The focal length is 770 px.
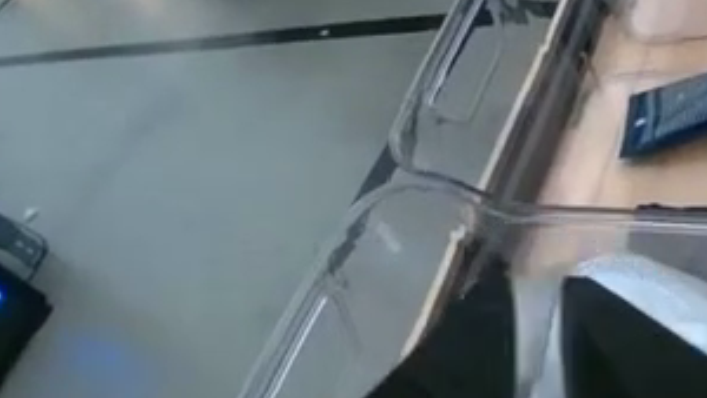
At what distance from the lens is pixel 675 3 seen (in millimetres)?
423

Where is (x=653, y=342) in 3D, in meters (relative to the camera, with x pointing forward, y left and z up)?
(0.078, -0.032, -0.015)

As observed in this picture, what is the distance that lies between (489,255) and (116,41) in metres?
3.252

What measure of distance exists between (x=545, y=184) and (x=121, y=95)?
2.799 m

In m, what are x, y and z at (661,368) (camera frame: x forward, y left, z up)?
(0.072, -0.031, -0.017)

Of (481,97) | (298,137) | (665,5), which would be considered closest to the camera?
(481,97)

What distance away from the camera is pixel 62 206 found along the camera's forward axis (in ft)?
8.814

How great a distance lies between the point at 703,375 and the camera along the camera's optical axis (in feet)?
0.230

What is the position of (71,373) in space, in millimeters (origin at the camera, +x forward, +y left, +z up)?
(2088, 709, -445)

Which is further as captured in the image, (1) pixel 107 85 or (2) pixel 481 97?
(1) pixel 107 85

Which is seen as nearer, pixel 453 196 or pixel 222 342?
pixel 453 196

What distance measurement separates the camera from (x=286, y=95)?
2.366 meters

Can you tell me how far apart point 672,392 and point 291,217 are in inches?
75.56

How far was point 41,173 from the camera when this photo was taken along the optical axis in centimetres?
293.1

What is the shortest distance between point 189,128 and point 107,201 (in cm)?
34.2

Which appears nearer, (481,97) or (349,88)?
(481,97)

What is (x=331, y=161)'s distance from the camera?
2.032 m

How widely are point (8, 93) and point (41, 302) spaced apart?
1.628m

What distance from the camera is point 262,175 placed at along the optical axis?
216.0 centimetres

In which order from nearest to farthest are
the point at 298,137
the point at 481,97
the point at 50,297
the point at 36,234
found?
the point at 481,97 < the point at 298,137 < the point at 50,297 < the point at 36,234

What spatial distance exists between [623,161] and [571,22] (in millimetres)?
91

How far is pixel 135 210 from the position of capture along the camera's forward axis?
7.919 ft

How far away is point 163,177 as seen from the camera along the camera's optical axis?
2458 millimetres
